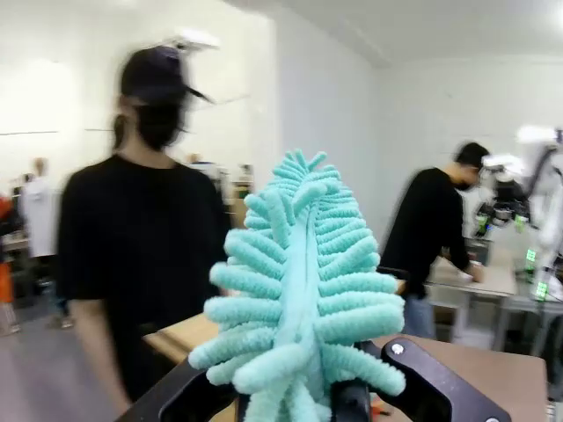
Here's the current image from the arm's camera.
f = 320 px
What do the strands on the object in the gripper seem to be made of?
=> They seem to be made of a soft, fuzzy fabric such as microfiber.
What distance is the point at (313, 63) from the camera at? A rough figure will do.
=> Roughly 7 feet.
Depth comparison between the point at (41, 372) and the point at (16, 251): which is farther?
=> The point at (16, 251).
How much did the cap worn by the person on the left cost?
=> I can't tell what the cap cost, because the photo doesn't show its price.
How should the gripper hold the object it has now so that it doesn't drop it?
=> Keep a steady, firm grip near its base, since the loose, soft strands could slip or bend.
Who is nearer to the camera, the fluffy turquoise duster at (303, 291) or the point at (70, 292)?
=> The fluffy turquoise duster at (303, 291).
